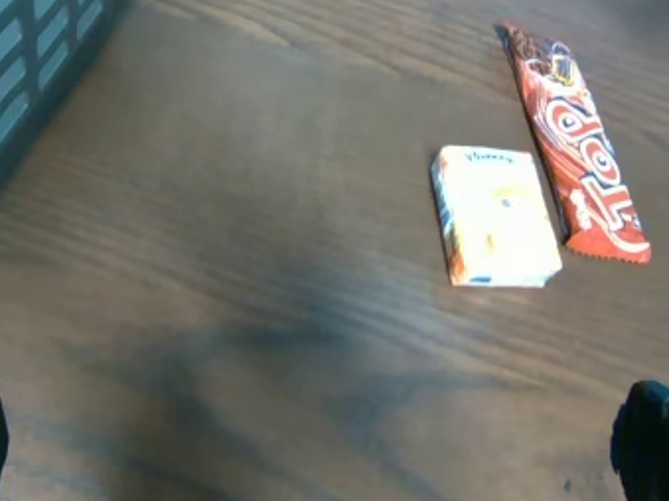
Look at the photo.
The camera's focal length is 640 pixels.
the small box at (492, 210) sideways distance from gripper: right: 9.4 cm
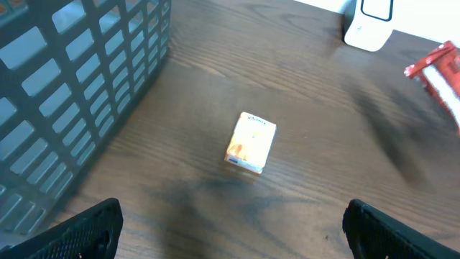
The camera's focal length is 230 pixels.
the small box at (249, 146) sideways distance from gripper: right: 2.3 cm
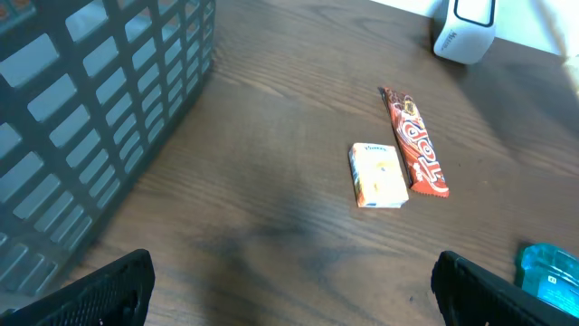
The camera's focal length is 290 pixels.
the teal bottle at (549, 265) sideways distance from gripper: right: 27.4 cm
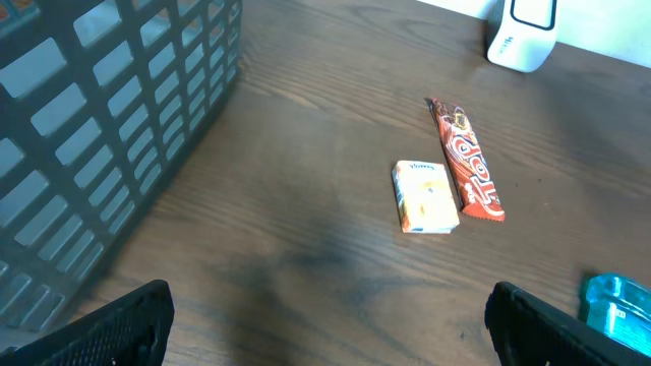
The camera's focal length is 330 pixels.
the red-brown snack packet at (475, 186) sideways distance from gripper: right: 16.1 cm
